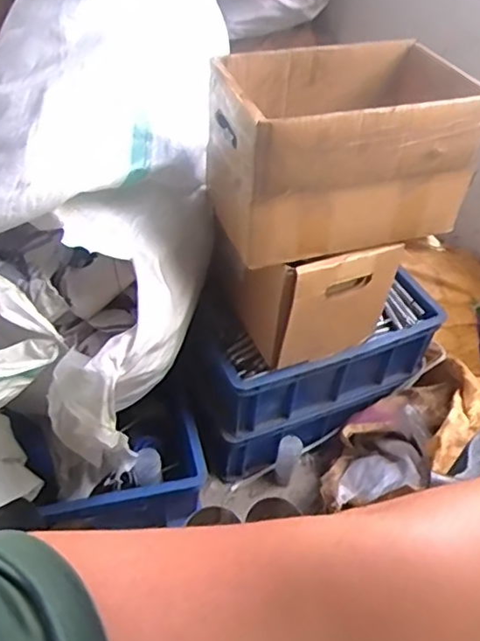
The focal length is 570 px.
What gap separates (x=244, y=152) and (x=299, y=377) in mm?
391

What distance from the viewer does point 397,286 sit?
3.207 ft

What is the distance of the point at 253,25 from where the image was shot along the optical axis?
4.397ft

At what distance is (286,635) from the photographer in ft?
0.709

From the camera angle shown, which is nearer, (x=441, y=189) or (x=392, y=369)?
(x=441, y=189)

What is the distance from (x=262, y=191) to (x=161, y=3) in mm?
566

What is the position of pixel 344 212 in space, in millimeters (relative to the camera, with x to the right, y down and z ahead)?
(130, -134, 697)

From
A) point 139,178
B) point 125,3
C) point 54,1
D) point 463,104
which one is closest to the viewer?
point 463,104

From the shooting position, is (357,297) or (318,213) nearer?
(318,213)

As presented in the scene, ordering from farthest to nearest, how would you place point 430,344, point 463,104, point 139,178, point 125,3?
point 430,344, point 125,3, point 139,178, point 463,104

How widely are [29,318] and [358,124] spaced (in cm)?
46.6

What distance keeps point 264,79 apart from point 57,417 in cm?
49.6

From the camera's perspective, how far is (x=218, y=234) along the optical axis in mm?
908

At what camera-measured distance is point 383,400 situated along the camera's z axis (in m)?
1.037

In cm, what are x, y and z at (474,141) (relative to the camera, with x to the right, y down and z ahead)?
(28.5, -21.8, 67.6)

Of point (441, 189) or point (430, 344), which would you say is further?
point (430, 344)

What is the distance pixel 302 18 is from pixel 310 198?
36.47 inches

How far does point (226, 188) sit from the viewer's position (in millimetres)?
712

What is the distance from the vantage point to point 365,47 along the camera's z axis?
2.472 feet

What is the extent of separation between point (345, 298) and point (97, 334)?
35.0 cm

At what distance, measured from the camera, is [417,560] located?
0.221 meters

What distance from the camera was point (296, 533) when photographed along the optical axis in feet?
0.773

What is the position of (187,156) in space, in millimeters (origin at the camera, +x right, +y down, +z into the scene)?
(-72, -225, 766)
